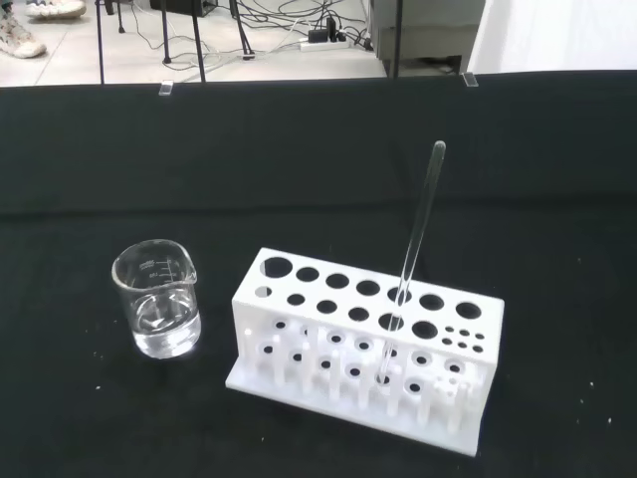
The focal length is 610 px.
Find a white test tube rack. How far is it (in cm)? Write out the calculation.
Location: (313, 321)
Opposite edges: (233, 317), (492, 379)
Size in pixels = sqrt((492 - 233)^2 + (379 - 317)^2) = 266 px
Actual size: about 22.6 cm
Distance = focal length * actual size / size in pixels = 610 * 22.6 / 266 = 51.8 cm
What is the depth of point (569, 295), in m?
0.654
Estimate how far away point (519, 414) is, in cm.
54.5
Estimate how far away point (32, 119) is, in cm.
90.9
